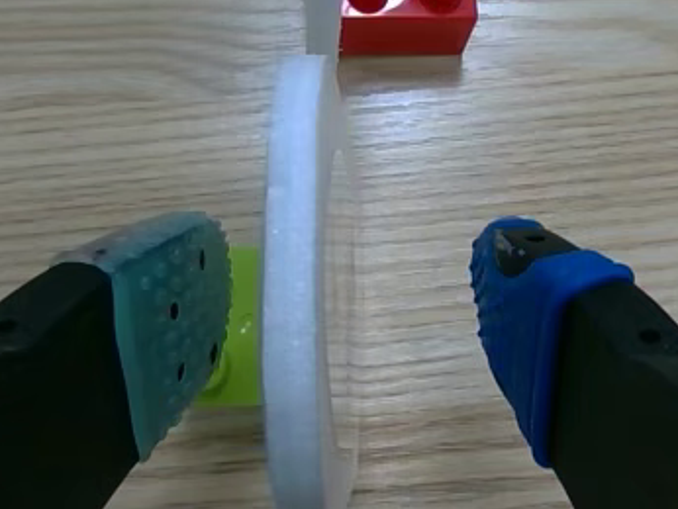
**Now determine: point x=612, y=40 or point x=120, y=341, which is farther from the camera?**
Point x=612, y=40

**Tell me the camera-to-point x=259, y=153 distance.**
7.5 inches

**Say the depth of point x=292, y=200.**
3.0 inches

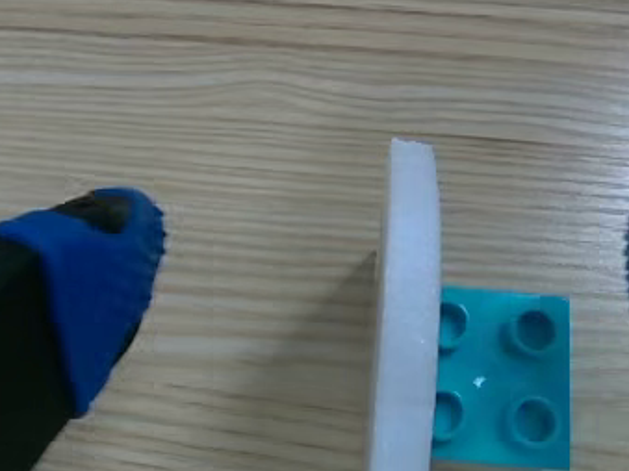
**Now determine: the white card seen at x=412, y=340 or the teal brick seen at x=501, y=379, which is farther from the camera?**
The teal brick

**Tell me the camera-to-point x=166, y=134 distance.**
7.1 inches

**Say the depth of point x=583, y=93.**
6.6 inches

